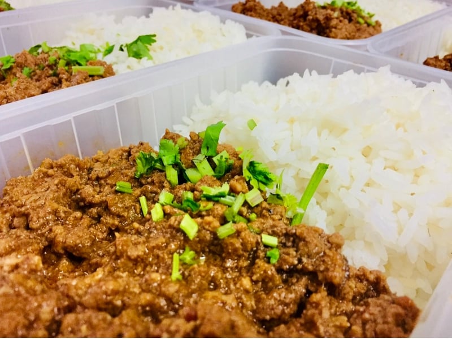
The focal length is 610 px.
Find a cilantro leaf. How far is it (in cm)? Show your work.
Pixel: (139, 47)
Endpoints: (120, 50), (156, 40)
Apparent size = √((156 - 120)² + (50 - 40)²) = 37 px
Real size ≈ 2.1 cm
Distance from the camera = focal length · real size / apparent size = 610 · 2.1 / 37 = 34.6 cm
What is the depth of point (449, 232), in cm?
25.1
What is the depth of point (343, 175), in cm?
26.2
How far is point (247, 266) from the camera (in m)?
0.228
